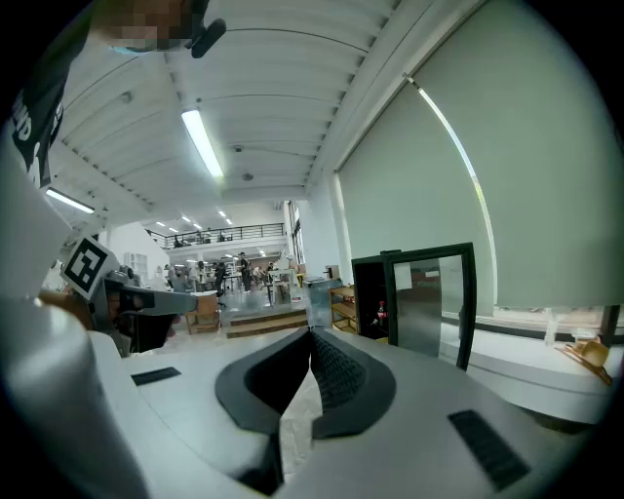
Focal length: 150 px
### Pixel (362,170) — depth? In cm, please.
Approx. 176 centimetres.

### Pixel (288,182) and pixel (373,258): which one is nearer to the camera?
Pixel (373,258).

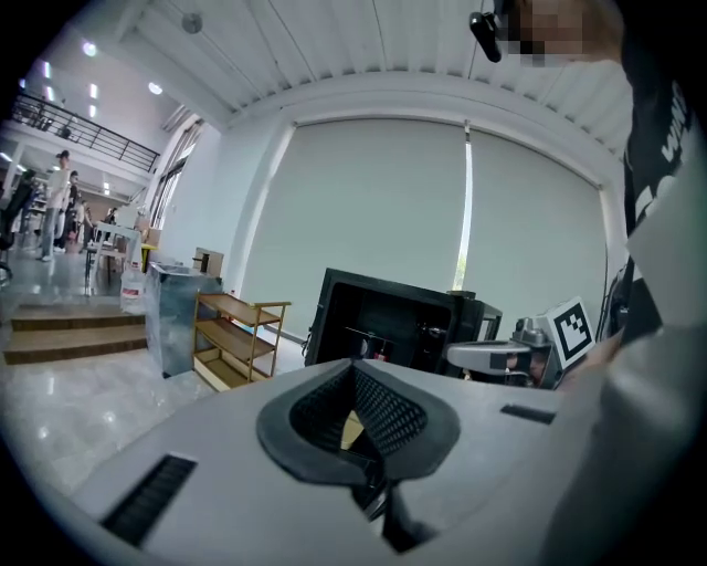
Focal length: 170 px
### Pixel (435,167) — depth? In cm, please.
Approx. 107 centimetres.

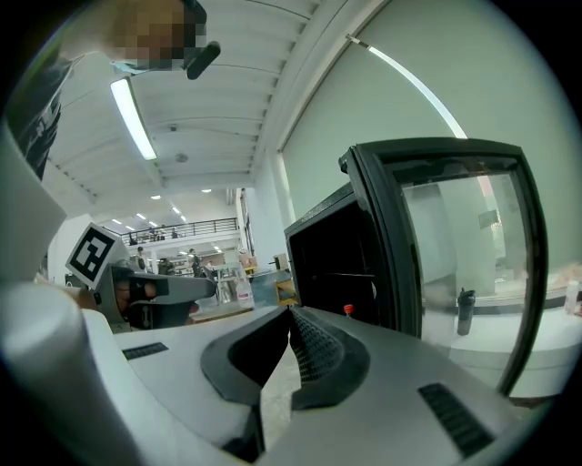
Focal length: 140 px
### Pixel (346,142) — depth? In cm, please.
Approx. 94 centimetres.

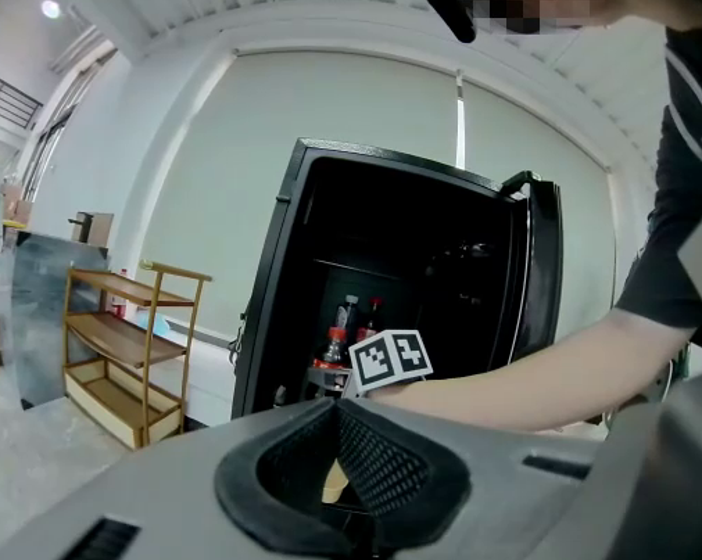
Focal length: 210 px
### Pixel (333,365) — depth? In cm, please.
Approx. 35 centimetres.

